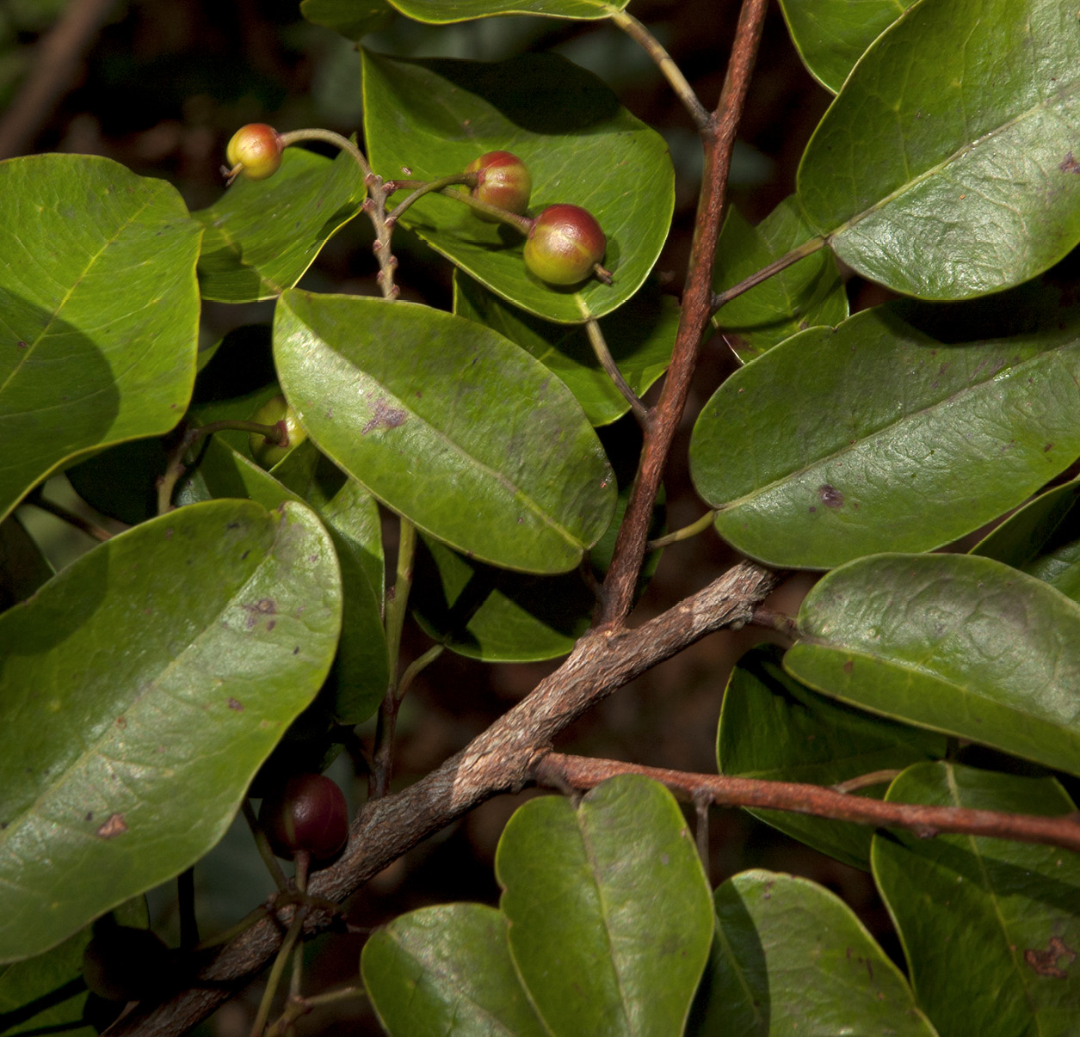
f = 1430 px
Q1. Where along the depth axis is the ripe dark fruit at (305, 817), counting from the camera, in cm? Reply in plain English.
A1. The camera sees the ripe dark fruit at (305, 817) at a depth of 15.4 cm.

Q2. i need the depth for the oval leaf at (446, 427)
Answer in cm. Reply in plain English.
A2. The oval leaf at (446, 427) is at a depth of 14.8 cm.

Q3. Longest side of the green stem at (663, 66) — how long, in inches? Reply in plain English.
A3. The maximum extent of the green stem at (663, 66) is roughly 0.6 in.

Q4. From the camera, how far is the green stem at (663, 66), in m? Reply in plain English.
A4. Seen from the camera, the green stem at (663, 66) lies at a depth of 0.158 m.

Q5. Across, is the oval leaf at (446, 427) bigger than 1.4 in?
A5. Nope

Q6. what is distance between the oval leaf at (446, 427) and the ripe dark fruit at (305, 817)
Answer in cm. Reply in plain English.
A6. The oval leaf at (446, 427) and the ripe dark fruit at (305, 817) are 4.5 cm apart.

